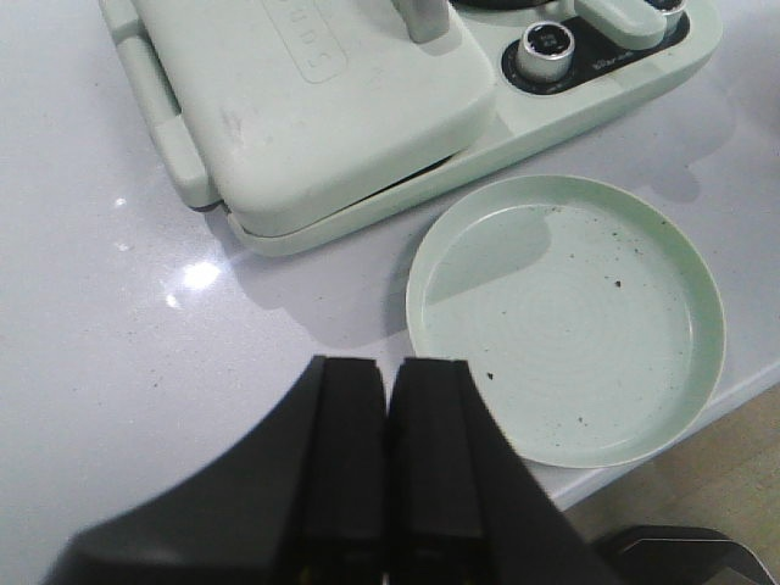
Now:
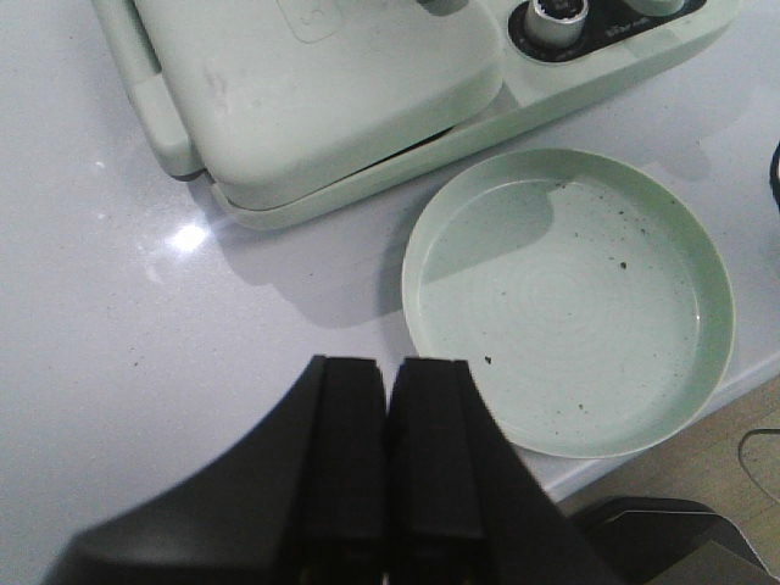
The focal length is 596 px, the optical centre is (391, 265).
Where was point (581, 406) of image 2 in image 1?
[581, 419]
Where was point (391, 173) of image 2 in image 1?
[394, 201]
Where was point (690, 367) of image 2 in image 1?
[685, 380]
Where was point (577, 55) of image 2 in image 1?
[566, 88]
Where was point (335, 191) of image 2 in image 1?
[342, 218]
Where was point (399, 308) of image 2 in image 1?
[404, 328]
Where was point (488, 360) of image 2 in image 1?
[490, 376]
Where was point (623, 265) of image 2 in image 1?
[618, 283]
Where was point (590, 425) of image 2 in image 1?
[590, 438]
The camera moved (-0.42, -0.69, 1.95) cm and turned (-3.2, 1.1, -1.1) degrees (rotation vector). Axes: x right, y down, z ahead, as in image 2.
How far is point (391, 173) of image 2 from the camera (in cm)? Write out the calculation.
In image 1: (394, 201)
Lens distortion: small
Corrected for the turn = (394, 201) rotated by (3.2, -1.1, 1.1) degrees = (384, 167)
Disparity in x = 384 − 391 = -7 px, too small to triangulate
Depth by eye ≈ 33.4 cm
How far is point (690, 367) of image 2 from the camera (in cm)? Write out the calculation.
In image 1: (685, 380)
Lens distortion: small
Corrected for the turn = (685, 380) rotated by (3.2, -1.1, 1.1) degrees = (666, 350)
Disparity in x = 666 − 690 = -24 px
Pixels from centre = 666 − 391 = 275 px
Depth = (focal length × move right − pixels from centre × move ahead) / disparity = (596 × (-0.42) − 275 × 1.95) / (-24) = (-250.32 − 536.25) / (-24) = -786.57 / (-24) = 32.8 cm
